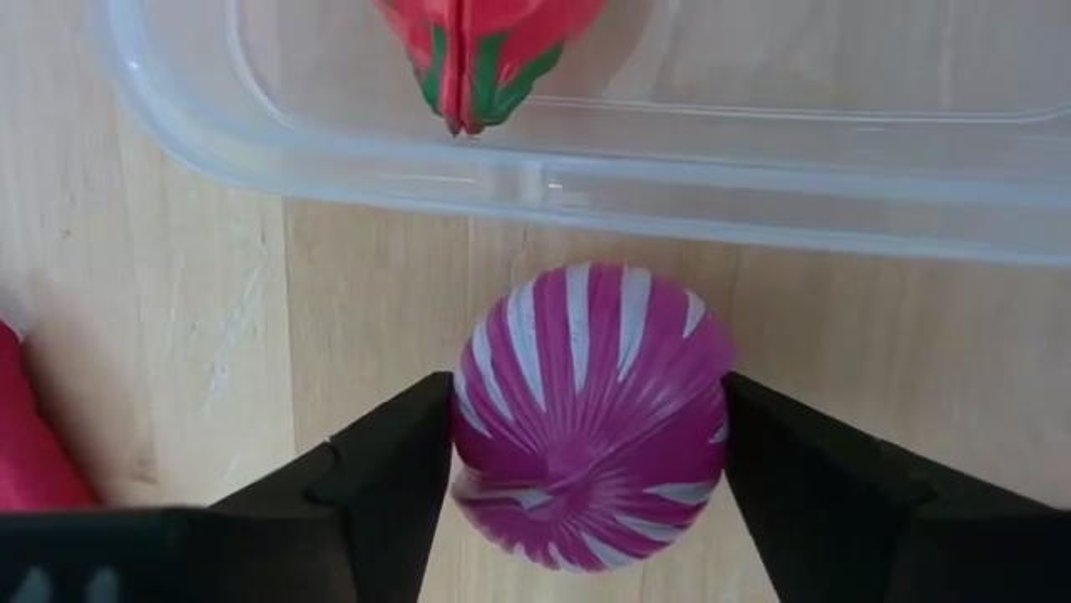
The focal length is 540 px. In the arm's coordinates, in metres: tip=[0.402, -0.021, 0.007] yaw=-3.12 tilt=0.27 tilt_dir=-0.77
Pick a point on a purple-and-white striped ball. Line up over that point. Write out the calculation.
Purple-and-white striped ball: at (593, 419)
Where the gripper would land: (589, 401)
Error right in the image: about 0.003 m
Error up in the image: about 0.004 m
Image right, in the arm's axes = (cos(yaw), sin(yaw)) = (cos(-3.12), sin(-3.12)) = (-1.000, -0.022)
Image up, in the arm's axes = (-sin(yaw), cos(yaw)) = (0.022, -1.000)
Move = error right * image right + error up * image up = 0.003 * (-1.000, -0.022) + 0.004 * (0.022, -1.000) = (-0.003, -0.004) m
Goal = tip + move = (0.402, -0.021) + (-0.003, -0.004) = (0.399, -0.025) m
Length of the move = sqrt((-0.003)^2 + (-0.004)^2) = 0.005 m
Lined up already (within 0.02 m)? 0.005 < 0.02, so yes
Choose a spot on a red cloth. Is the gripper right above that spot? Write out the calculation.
Red cloth: at (42, 484)
Where the gripper would land: (589, 401)
Error right in the image: about -0.154 m
Error up in the image: about -0.038 m
Image right, in the arm's axes = (cos(yaw), sin(yaw)) = (cos(-3.12), sin(-3.12)) = (-1.000, -0.022)
Image up, in the arm's axes = (-sin(yaw), cos(yaw)) = (0.022, -1.000)
Move = error right * image right + error up * image up = -0.154 * (-1.000, -0.022) + (-0.038) * (0.022, -1.000) = (0.153, 0.041) m
Goal = tip + move = (0.402, -0.021) + (0.153, 0.041) = (0.555, 0.020) m
Length of the move = sqrt(0.153^2 + 0.041^2) = 0.158 m
Lined up (within 0.02 m)? 0.158 >= 0.02, so no
